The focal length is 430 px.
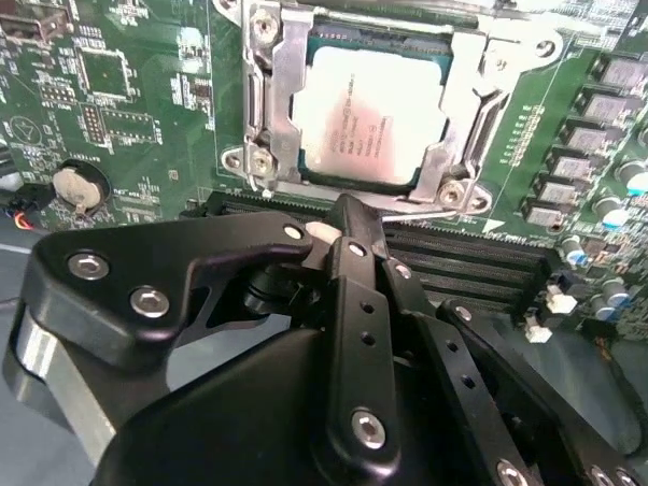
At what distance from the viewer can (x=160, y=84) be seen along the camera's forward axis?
0.15 m

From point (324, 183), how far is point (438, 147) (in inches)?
1.69

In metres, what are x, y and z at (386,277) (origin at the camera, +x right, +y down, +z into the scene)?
(0.018, 0.010, 0.120)

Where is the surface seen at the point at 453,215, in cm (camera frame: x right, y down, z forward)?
(5.1, -1.1, 16.7)

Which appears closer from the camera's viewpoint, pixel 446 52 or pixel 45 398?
pixel 45 398

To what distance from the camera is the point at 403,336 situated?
0.341 ft

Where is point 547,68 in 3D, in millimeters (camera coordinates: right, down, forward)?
(68, -53, 129)

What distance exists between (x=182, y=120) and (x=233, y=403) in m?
0.12

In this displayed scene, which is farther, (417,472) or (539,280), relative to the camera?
(539,280)

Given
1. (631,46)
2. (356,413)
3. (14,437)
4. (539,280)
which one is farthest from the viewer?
(539,280)

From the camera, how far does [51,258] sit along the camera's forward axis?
68 mm

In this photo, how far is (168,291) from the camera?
7.4 centimetres

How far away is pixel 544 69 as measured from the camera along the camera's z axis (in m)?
0.13

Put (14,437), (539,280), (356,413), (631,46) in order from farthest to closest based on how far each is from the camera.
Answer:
(539,280) → (14,437) → (631,46) → (356,413)

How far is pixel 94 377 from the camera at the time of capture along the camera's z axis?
0.212 ft

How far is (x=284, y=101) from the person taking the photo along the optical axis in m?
0.14

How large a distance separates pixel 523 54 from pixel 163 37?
0.11 m

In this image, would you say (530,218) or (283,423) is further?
(530,218)

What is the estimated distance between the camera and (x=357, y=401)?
66mm

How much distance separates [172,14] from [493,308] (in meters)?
0.17

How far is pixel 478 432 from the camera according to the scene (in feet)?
0.24

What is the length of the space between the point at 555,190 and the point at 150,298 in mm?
136
